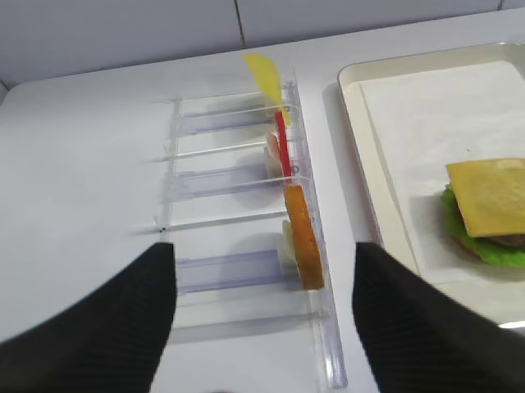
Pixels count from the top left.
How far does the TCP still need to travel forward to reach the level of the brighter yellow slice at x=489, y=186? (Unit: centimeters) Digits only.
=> 24.6
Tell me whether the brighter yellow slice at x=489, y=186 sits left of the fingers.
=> No
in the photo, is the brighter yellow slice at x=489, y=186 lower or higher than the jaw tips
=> Higher
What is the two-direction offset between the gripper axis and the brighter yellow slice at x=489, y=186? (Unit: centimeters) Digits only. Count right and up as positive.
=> 21.3, -7.6
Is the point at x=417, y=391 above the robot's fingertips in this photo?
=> No
